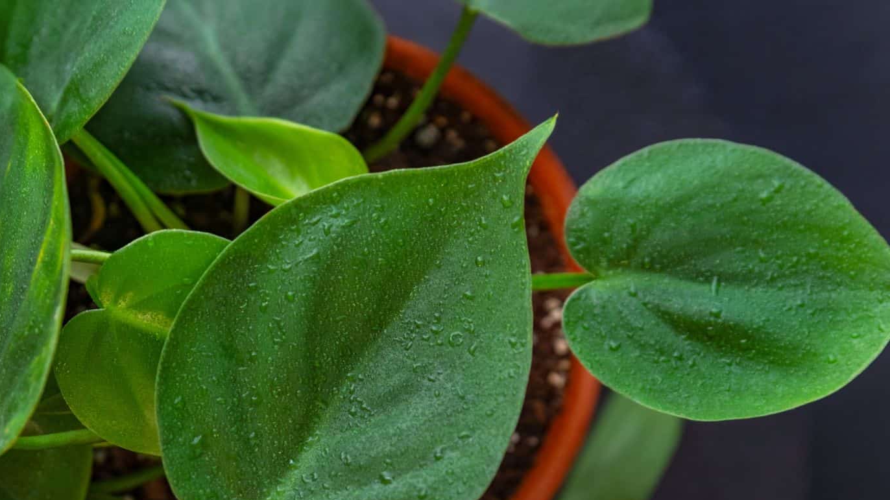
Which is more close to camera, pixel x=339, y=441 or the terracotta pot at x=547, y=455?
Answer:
Pixel x=339, y=441 is in front.
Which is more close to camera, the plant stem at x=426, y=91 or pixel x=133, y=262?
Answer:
Pixel x=133, y=262 is in front.
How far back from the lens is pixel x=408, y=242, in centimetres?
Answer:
It's 25.2 cm away.
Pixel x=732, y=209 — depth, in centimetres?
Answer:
Roughly 28.3 cm from the viewpoint.
